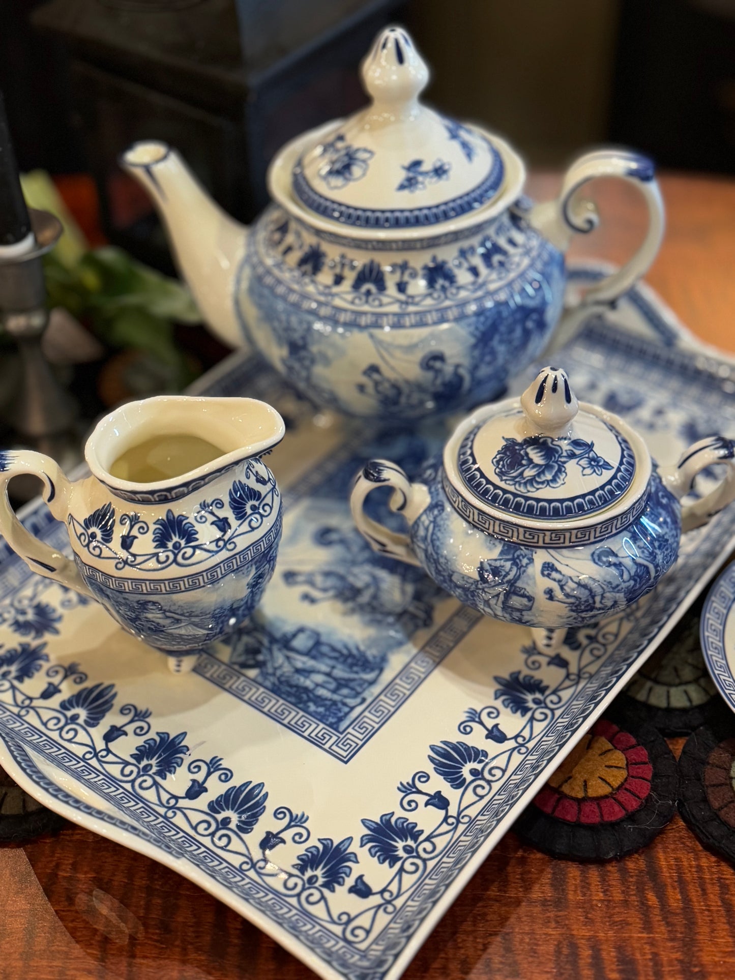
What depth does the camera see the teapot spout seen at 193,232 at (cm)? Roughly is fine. 74 cm
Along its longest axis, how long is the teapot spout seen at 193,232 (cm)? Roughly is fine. 10 cm
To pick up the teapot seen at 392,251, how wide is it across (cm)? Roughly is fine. 21 cm
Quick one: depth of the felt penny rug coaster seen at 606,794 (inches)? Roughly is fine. 24 in
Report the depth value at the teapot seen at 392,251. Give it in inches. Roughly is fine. 26 in
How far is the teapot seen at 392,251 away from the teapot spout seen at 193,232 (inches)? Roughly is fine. 5 in
